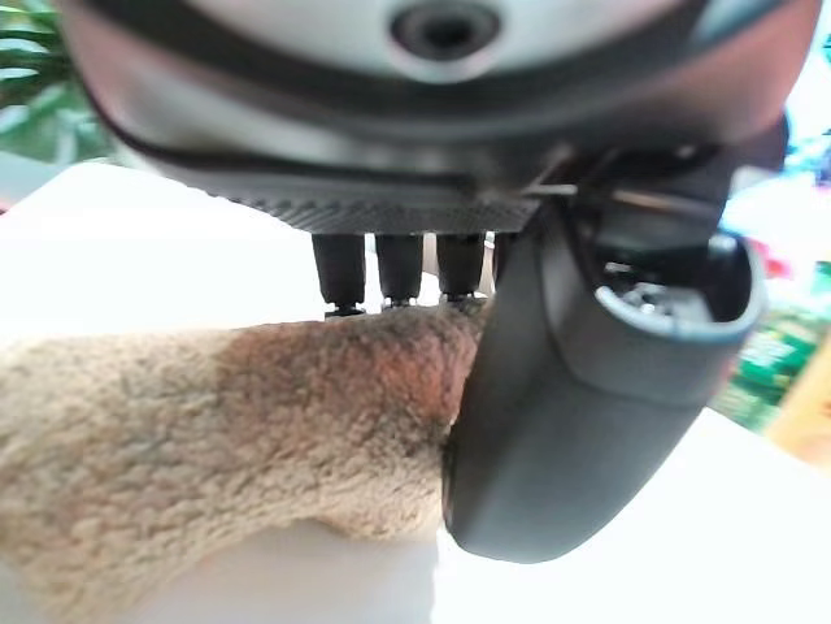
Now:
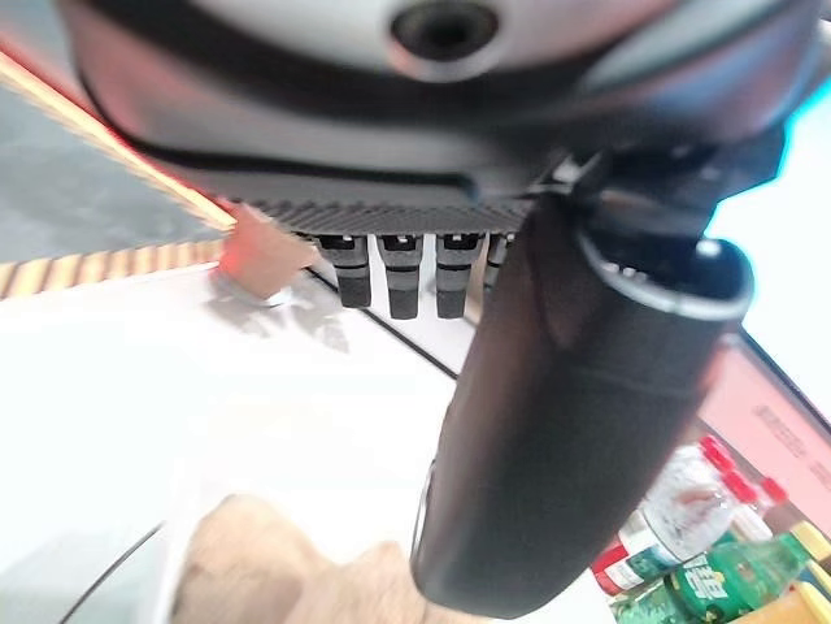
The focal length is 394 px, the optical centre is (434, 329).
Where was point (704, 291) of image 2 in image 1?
on the gripper
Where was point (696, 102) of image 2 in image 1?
on the gripper
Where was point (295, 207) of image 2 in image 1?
on the gripper
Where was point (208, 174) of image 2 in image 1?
on the gripper
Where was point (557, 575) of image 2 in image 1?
on the gripper
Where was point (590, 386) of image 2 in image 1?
on the gripper
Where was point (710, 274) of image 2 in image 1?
on the gripper
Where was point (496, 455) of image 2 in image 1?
on the gripper
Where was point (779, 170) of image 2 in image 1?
on the gripper
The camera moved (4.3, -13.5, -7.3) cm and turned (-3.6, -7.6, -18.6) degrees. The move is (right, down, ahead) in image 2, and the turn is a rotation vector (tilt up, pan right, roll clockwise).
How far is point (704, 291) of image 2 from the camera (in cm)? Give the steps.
Same point in image 1: it moves with the camera, so can't triangulate
Depth ≈ 6.2 cm
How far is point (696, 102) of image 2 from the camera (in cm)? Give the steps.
Same point in image 1: it moves with the camera, so can't triangulate
Depth ≈ 5.2 cm
